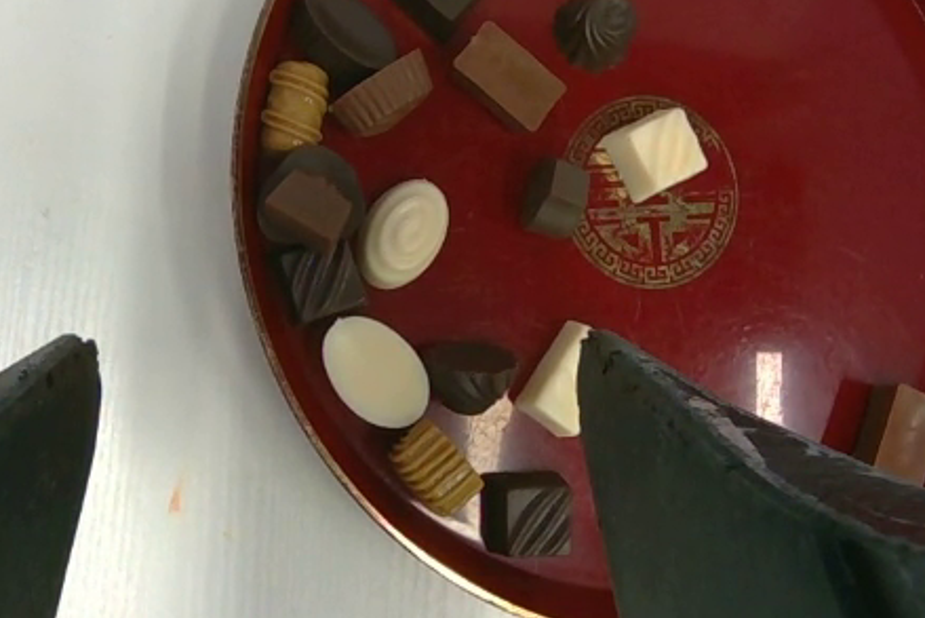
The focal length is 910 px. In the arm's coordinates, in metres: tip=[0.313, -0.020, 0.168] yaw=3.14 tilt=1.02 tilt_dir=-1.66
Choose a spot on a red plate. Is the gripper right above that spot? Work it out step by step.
Red plate: pixel (831, 24)
Going straight down, the gripper lands at: (275, 353)
Gap right in the picture ≈ 0.215 m
Gap up in the picture ≈ 0.124 m
Picture right, in the arm's axes = (cos(yaw), sin(yaw)) = (cos(3.14), sin(3.14)) = (-1.000, 0.002)
Picture up, in the arm's axes = (-sin(yaw), cos(yaw)) = (-0.002, -1.000)
Move = gap right * picture right + gap up * picture up = 0.215 * (-1.000, 0.002) + 0.124 * (-0.002, -1.000) = (-0.215, -0.124) m
New position = tip + move = (0.313, -0.020) + (-0.215, -0.124) = (0.098, -0.144) m
Distance to move = sqrt((-0.215)^2 + (-0.124)^2) = 0.248 m
Lined up (within 0.02 m)? 0.248 >= 0.02, so no
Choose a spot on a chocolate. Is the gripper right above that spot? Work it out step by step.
Chocolate: pixel (508, 76)
Going straight down, the gripper lands at: (275, 353)
Gap right in the picture ≈ 0.078 m
Gap up in the picture ≈ 0.091 m
Picture right, in the arm's axes = (cos(yaw), sin(yaw)) = (cos(3.14), sin(3.14)) = (-1.000, 0.002)
Picture up, in the arm's axes = (-sin(yaw), cos(yaw)) = (-0.002, -1.000)
Move = gap right * picture right + gap up * picture up = 0.078 * (-1.000, 0.002) + 0.091 * (-0.002, -1.000) = (-0.078, -0.091) m
New position = tip + move = (0.313, -0.020) + (-0.078, -0.091) = (0.235, -0.111) m
Distance to move = sqrt((-0.078)^2 + (-0.091)^2) = 0.120 m
Lined up (within 0.02 m)? 0.120 >= 0.02, so no
